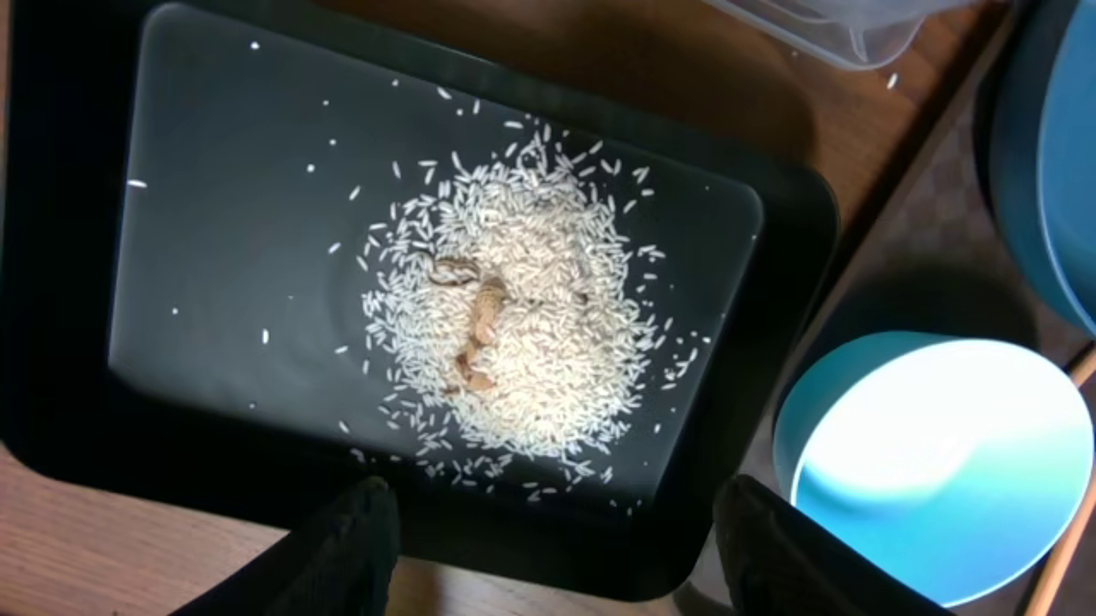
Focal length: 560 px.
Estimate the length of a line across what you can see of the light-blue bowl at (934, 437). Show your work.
Real span ≈ 11.6 cm
Opposite edges: (817, 362), (1060, 531)
Apparent span = √((1060 - 817)² + (531 - 362)²) = 296 px
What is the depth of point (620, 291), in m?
0.233
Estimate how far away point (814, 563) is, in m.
0.063
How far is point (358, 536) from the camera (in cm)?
7.8
